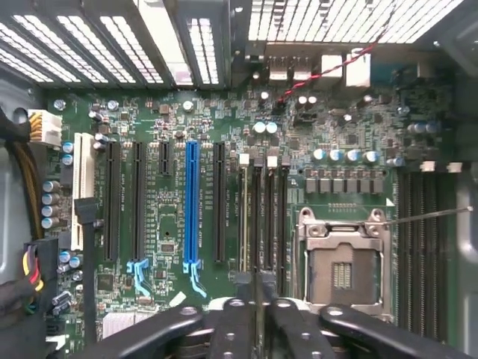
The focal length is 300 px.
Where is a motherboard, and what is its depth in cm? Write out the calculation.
Location: (214, 186)
Endpoints: (44, 221), (397, 215)
Size in pixels = sqrt((397 - 44)^2 + (221 - 215)^2) = 353 px
Real size ≈ 27.1 cm
Depth = focal length * real size / size in pixels = 300 * 27.1 / 353 = 23.0 cm
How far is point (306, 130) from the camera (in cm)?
23.2
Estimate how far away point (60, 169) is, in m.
0.224
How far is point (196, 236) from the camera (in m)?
0.221
